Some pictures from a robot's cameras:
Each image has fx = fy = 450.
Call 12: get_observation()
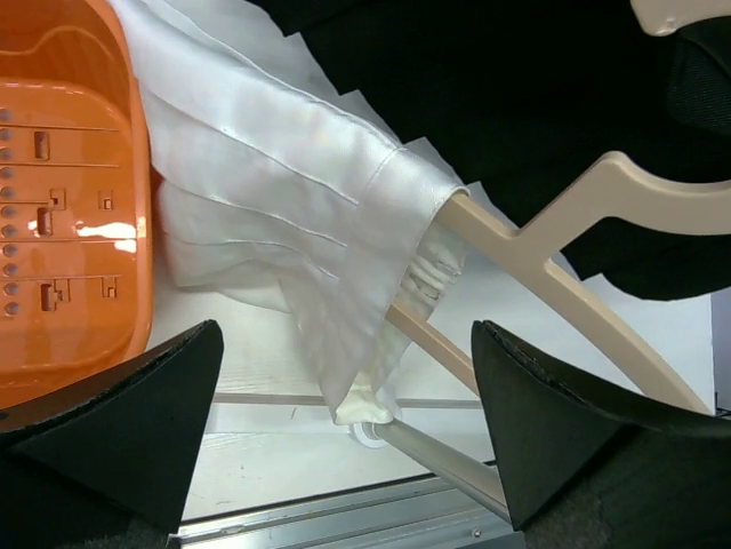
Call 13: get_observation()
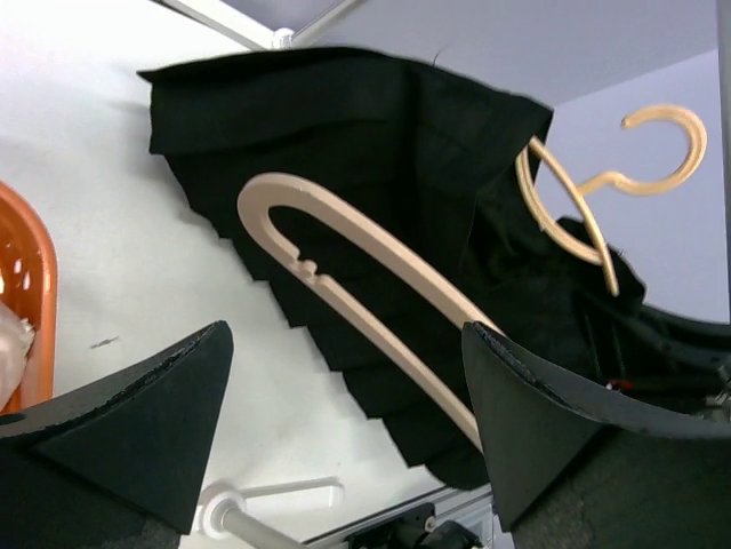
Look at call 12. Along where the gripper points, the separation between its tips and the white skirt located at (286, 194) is 9.1 cm.
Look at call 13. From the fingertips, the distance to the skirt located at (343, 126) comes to 21.4 cm.
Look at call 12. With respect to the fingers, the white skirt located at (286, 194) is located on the left.
